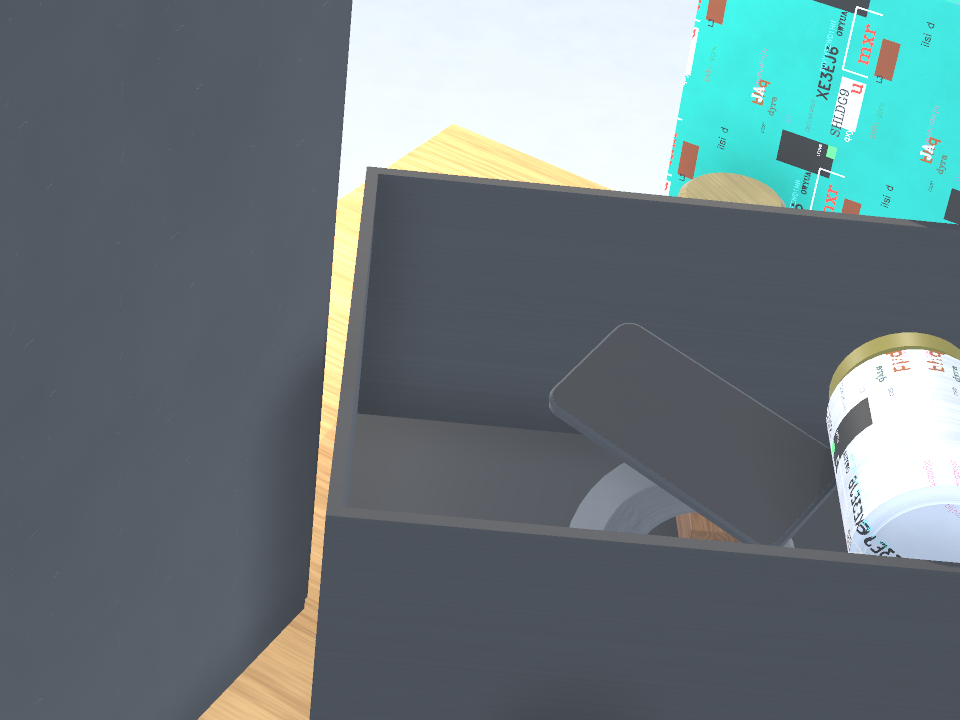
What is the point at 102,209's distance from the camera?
806mm

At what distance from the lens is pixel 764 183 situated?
52.17 inches

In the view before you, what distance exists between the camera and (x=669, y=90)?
11.900 ft

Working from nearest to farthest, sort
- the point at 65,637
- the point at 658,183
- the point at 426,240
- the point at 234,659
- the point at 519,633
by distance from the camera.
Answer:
the point at 65,637
the point at 519,633
the point at 234,659
the point at 426,240
the point at 658,183

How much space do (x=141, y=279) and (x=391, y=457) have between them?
408mm

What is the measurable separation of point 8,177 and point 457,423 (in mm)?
561

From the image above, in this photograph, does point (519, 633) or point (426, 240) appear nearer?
point (519, 633)

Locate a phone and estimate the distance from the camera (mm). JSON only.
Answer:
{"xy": [696, 436], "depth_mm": 1091}

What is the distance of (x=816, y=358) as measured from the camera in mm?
1242

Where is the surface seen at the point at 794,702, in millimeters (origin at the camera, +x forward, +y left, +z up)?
(997, -147, -160)

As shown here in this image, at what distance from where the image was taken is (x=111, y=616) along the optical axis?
93.6 cm

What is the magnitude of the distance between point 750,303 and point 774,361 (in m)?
0.04

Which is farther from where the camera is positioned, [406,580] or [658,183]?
[658,183]

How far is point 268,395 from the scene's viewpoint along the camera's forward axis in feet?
3.27

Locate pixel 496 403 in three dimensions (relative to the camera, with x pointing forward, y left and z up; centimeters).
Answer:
(126.5, -1.0, -2.6)

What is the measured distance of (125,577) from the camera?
36.77 inches

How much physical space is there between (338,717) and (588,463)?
0.30 metres

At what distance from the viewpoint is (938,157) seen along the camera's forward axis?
125.8cm
